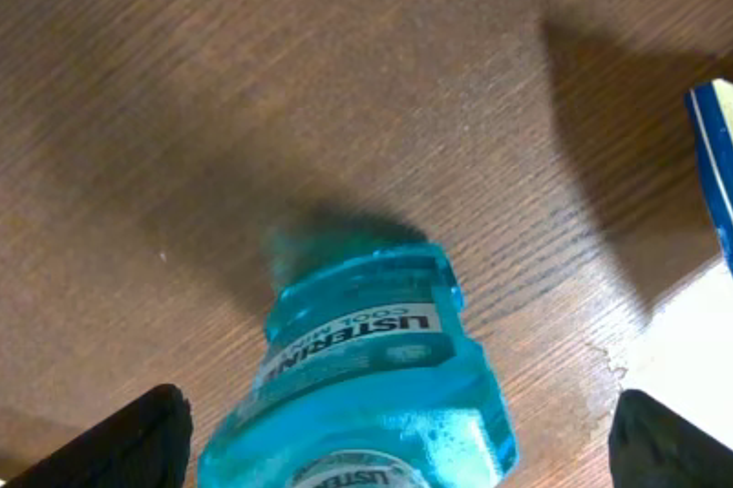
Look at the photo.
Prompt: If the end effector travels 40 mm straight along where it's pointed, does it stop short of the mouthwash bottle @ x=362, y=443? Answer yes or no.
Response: no

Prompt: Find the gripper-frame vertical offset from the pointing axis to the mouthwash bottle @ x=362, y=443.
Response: down by 23 mm

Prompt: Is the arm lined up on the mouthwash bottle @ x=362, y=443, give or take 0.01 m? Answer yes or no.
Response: no

